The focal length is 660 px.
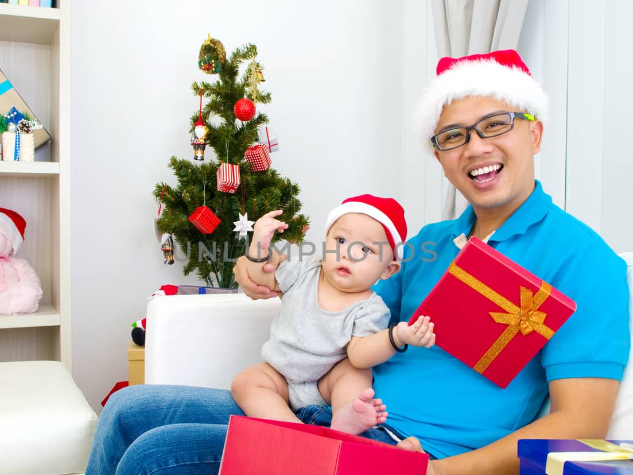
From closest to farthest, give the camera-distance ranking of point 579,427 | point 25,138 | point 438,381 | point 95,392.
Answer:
point 579,427
point 438,381
point 25,138
point 95,392

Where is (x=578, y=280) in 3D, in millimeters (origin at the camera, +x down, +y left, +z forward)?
(67, -411, 1043)

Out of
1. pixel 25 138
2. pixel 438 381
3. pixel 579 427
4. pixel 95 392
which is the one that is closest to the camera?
pixel 579 427

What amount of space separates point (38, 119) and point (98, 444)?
6.18 ft

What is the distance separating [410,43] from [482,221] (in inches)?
86.7

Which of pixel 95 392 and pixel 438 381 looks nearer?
pixel 438 381

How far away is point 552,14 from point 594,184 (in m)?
0.66

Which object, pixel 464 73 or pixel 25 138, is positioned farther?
pixel 25 138

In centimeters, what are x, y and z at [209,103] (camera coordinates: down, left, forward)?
(-58, 46, 284)

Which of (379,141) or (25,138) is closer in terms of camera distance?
(25,138)

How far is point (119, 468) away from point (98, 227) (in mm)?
2036

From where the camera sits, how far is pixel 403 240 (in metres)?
1.39

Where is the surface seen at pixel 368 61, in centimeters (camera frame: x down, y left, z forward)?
(-88, -26, 332)

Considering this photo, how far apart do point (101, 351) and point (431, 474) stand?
7.55 ft

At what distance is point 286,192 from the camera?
269 centimetres

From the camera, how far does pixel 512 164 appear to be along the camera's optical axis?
1.20 metres

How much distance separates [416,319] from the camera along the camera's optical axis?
1073 mm

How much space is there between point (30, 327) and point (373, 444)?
7.15ft

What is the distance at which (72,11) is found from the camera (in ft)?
9.28

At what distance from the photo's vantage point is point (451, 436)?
1.07 meters

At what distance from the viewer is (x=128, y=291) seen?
2935 mm

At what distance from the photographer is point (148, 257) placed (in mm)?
2959

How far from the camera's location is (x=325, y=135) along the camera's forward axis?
3249 mm
